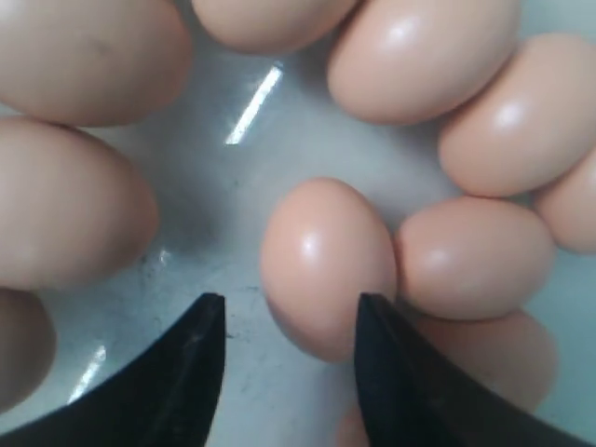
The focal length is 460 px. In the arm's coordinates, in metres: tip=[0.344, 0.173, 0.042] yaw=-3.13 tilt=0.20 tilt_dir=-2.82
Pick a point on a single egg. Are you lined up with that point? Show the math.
Single egg: pixel (327, 264)
Where the gripper would land: (289, 311)
Error right in the picture ≈ 0.010 m
Error up in the picture ≈ 0.014 m
Picture right, in the arm's axes = (cos(yaw), sin(yaw)) = (cos(-3.13), sin(-3.13)) = (-1.000, -0.012)
Picture up, in the arm's axes = (-sin(yaw), cos(yaw)) = (0.012, -1.000)
Move = error right × picture right + error up × picture up = 0.010 × (-1.000, -0.012) + 0.014 × (0.012, -1.000) = (-0.010, -0.014) m
New position = tip + move = (0.344, 0.173) + (-0.010, -0.014) = (0.334, 0.159) m
Distance to move = √((-0.010)² + (-0.014)²) = 0.017 m
Lined up (within 0.02 m)? 0.017 < 0.02, so yes
